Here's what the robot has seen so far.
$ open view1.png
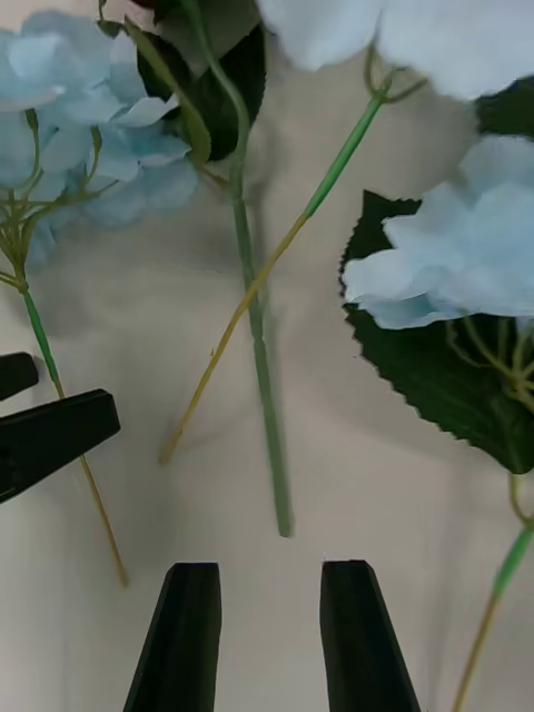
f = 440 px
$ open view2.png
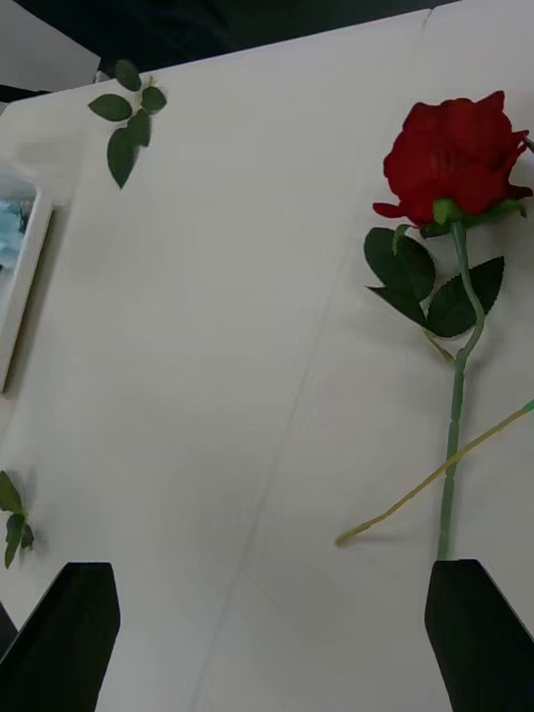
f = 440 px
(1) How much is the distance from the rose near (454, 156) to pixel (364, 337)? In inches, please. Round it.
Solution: 5 inches
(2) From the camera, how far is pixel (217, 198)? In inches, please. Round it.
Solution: I'd say 17 inches.
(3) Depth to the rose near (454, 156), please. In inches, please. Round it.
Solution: It's roughly 9 inches from the lens.
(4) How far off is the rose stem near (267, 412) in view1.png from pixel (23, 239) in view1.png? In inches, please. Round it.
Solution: About 6 inches, straight-line.
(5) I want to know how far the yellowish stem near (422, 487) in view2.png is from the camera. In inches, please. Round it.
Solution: I'd say 11 inches.
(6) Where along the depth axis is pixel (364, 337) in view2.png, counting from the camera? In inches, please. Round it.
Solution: Its depth is about 12 inches.
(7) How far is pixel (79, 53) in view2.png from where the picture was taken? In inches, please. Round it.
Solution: Close to 81 inches.
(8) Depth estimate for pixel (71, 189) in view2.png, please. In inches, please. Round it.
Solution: Its depth is about 25 inches.
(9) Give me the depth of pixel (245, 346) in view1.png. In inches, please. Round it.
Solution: The camera is 8 inches from pixel (245, 346) in view1.png.
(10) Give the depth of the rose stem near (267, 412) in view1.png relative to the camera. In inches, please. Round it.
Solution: Roughly 8 inches from the viewpoint.
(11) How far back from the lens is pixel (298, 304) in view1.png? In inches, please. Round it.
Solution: It's 8 inches away.
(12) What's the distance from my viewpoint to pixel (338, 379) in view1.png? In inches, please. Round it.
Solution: Estimated at 8 inches.
